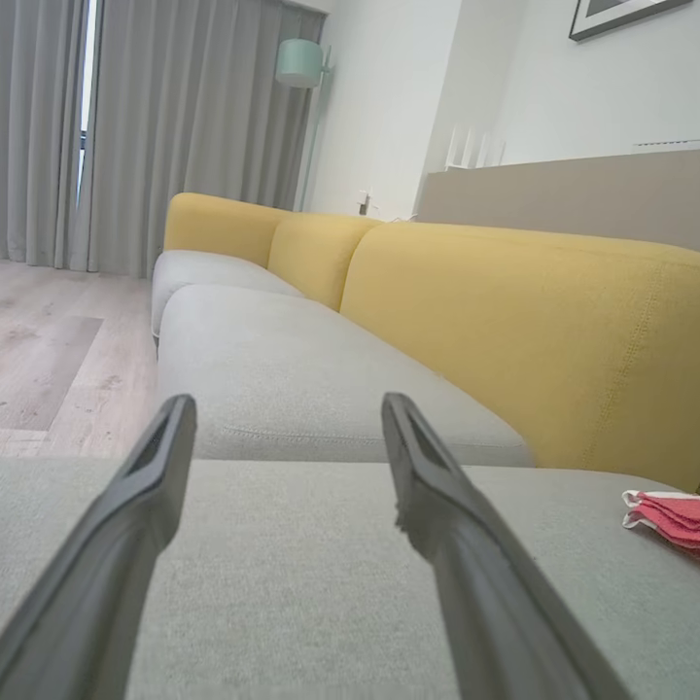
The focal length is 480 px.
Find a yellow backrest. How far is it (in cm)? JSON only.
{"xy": [593, 333], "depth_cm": 73.6}
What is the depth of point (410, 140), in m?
1.96
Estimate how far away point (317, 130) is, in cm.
322.3
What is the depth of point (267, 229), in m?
2.73
